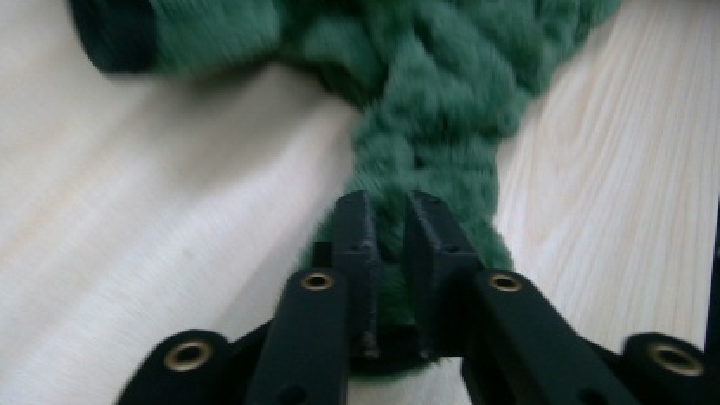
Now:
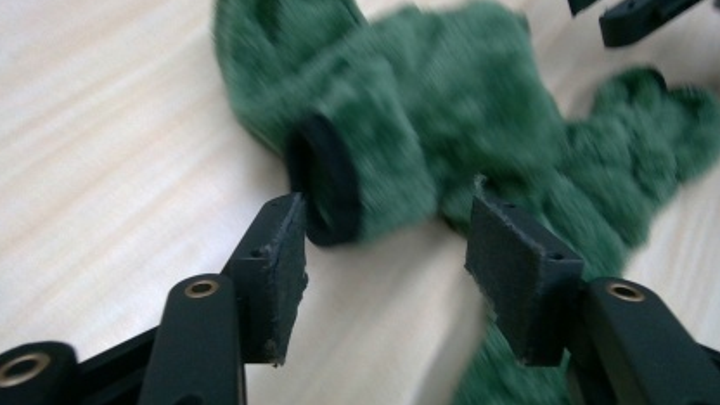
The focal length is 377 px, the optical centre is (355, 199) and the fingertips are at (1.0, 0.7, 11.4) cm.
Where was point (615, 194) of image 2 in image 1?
[508, 23]
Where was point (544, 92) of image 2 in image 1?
out of view
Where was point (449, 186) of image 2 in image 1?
[305, 17]
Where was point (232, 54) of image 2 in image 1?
out of view
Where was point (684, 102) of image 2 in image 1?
out of view
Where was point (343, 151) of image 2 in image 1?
out of view
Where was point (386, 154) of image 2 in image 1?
out of view
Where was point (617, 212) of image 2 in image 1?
[510, 43]
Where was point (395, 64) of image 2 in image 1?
out of view
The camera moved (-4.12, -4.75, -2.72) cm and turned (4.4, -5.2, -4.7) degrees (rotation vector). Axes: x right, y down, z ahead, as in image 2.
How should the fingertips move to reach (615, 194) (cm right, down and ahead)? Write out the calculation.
Match in image 1: (508, 23)
Lens distortion: small
With the camera's turn undone = (508, 23) rotated by (-4.4, 5.2, 4.7) degrees = (557, 65)
Shift in y = 65 - 194 = -129 px
Pixels from centre = 65 - 199 = -134 px
Depth = (focal length * move down - pixels from centre * move ahead) / shift = (377 * (-4.75) - (-134) * (-2.72)) / (-129) = (-1790.75 - 364.48) / (-129) = -2155.23 / (-129) = 16.7 cm
Right of the camera ~ 11.7 cm
Down from the camera ~ -0.2 cm
From the fingertips = (right, down, depth) - fingertips = (11.7, -0.2, 16.7) - (1.0, 0.7, 11.4) = (10.7, -0.9, 5.3) cm
Between the fingers? no
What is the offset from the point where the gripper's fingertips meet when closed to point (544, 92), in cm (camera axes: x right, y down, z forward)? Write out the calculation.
Match in image 1: out of view, so can't triangulate
Estimated depth ~ 15.5 cm
Right of the camera = (x - centre x) * depth / focal length = (544 - 355) * 15.5 / 377 = 7.8 cm
Down from the camera = (y - centre y) * depth / focal length = (92 - 199) * 15.5 / 377 = -4.4 cm
From the fingertips = (right, down, depth) - fingertips = (7.8, -4.4, 15.5) - (1.0, 0.7, 11.4) = (6.8, -5.1, 4.1) cm
Between the fingers? no
